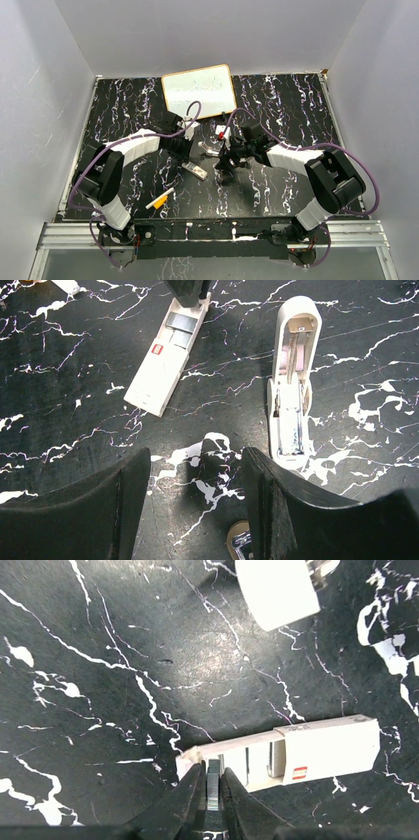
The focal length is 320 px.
1. is the stapler at column 277, row 578 on the gripper's right side
[1] No
[2] Yes
2
